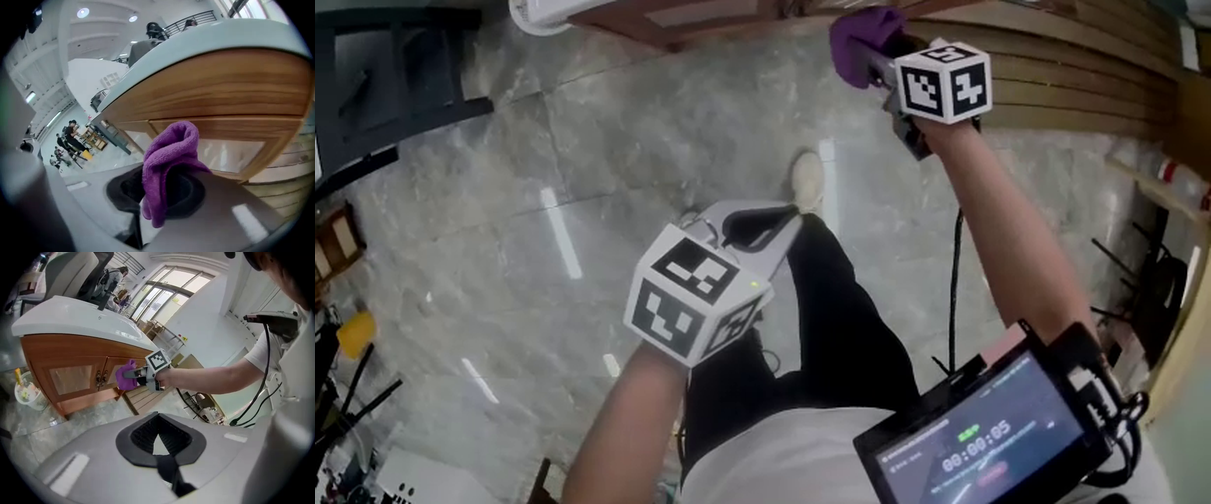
Operator: What's the length of the vector from the cabinet seen at column 221, row 93 to point column 144, row 80?
(A) 0.9 inches (B) 2.0 inches (C) 4.1 inches (D) 0.5 inches
Robot: C
Operator: how far away is point column 144, row 80 from the camera in this shot
(A) 4.0 inches (B) 6.7 inches
Robot: A
Operator: For this image, determine the depth of the cabinet seen at column 221, row 93.
(A) 2.5 inches (B) 1.5 inches
Robot: A
Operator: Camera distance of point column 112, row 159?
(A) 49.4 inches (B) 24.1 inches
Robot: A
